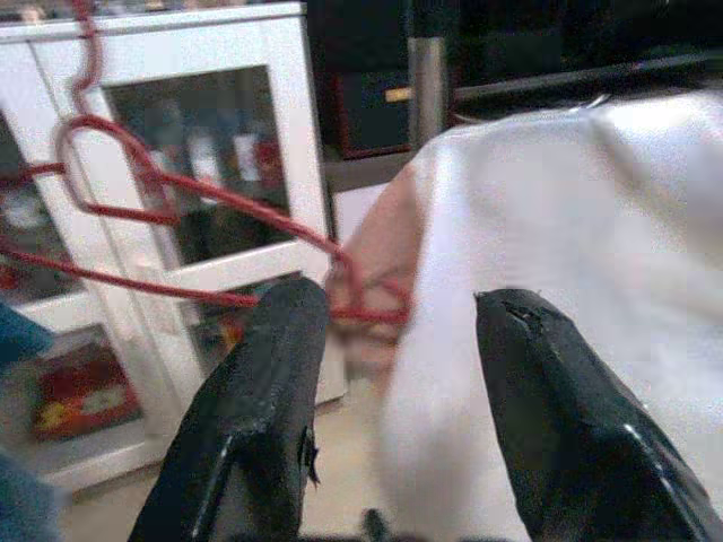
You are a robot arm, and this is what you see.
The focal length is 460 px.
pixel column 294, row 147 or pixel column 113, row 393 farther away: pixel column 113, row 393
pixel column 87, row 344 to pixel column 273, row 123 dist: 51.2 cm
estimated depth of pixel column 303, row 265: 88.1 cm
distance camera to pixel column 273, row 123: 77.7 cm
pixel column 356, row 137 depth from viewpoint: 84.2 cm
pixel column 238, row 270 depth estimate: 83.2 cm
depth reading for pixel column 87, row 344: 81.7 cm
